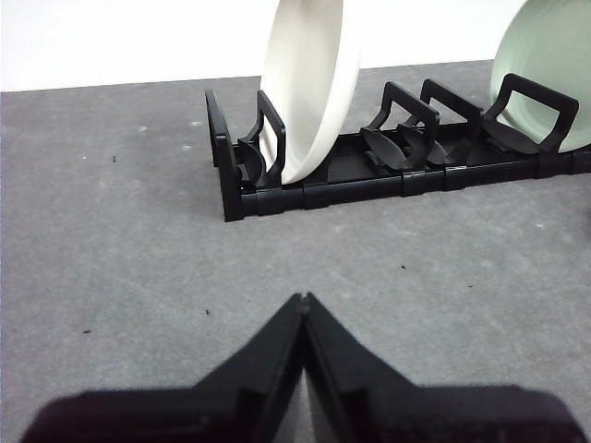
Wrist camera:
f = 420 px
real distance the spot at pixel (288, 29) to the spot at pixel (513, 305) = 32cm.
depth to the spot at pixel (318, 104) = 37cm.
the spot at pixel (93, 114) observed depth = 55cm.
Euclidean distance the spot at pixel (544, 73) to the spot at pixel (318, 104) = 28cm.
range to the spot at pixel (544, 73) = 47cm.
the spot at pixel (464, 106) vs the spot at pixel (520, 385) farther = The spot at pixel (464, 106).
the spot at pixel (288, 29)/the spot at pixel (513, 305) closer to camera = The spot at pixel (513, 305).
